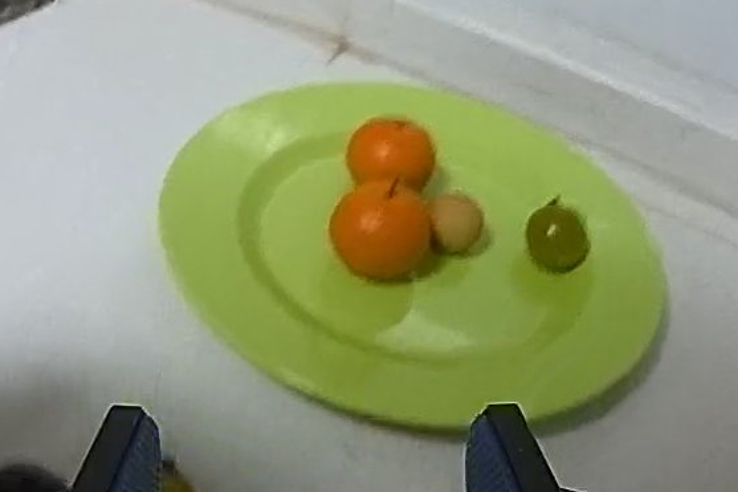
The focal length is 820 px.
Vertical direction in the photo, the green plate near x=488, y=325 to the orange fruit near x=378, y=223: up.
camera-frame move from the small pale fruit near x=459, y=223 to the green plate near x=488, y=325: 0.3 inches right, 1.6 inches down and 0.9 inches back
